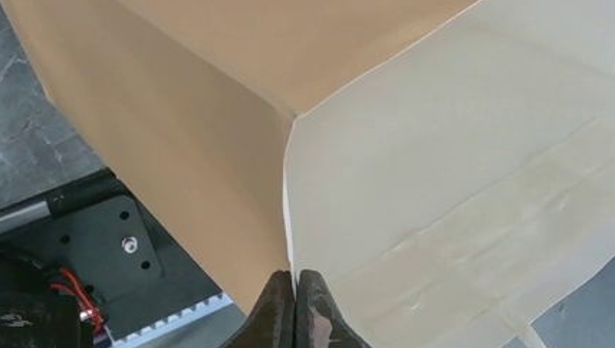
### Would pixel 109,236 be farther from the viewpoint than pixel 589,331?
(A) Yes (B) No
(B) No

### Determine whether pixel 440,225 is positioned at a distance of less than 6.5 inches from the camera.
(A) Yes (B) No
(B) No

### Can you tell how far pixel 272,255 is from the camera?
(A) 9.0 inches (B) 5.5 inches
(B) 5.5 inches

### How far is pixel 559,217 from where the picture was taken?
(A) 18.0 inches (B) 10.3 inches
(B) 10.3 inches

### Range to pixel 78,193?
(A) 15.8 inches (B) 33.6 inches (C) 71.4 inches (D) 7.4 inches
(A) 15.8 inches

